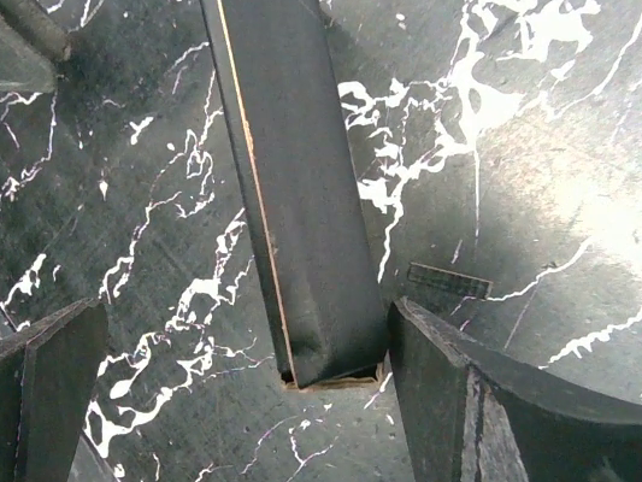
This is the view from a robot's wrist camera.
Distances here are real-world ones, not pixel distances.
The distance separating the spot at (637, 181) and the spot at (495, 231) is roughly 47mm.
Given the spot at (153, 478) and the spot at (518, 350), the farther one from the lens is the spot at (153, 478).
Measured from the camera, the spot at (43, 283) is 261mm away.
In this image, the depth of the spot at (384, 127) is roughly 206mm.
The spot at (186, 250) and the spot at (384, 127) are 103mm apart.
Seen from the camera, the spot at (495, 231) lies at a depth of 196mm.
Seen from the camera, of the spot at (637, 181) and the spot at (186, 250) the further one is the spot at (186, 250).
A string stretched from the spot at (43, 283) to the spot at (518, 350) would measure 227mm.
